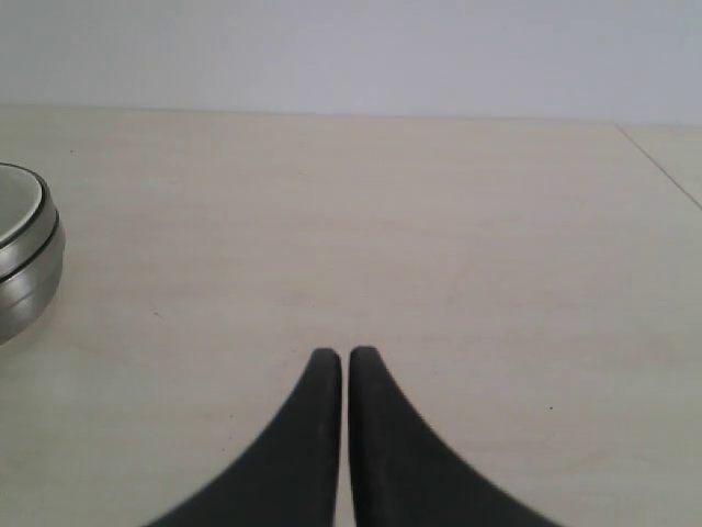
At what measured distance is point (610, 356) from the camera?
0.354 m

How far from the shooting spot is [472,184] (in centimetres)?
53.4

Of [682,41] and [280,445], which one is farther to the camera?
[682,41]

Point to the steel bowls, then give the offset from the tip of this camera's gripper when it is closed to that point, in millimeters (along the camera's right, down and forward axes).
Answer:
(27, 276), offset (-185, -12, 196)

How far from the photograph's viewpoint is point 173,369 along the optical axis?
0.326 meters

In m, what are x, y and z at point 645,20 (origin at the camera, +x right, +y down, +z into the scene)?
(0.325, -0.242, 0.600)

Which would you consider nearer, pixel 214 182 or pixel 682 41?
pixel 214 182

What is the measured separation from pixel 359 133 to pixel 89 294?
1.149 feet

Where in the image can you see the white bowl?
(12,202)

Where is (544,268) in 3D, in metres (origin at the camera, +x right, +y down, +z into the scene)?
(0.154, 0.022, 0.427)

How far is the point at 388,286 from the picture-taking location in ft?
1.311

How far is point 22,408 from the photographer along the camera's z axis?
29.8 centimetres

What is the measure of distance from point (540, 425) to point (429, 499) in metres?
0.271

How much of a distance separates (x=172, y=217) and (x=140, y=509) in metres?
0.257

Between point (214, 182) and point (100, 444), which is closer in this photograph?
point (100, 444)

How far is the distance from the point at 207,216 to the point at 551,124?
441 millimetres

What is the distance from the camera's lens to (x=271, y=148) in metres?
0.579

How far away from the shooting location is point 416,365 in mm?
338

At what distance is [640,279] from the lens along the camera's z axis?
423 millimetres
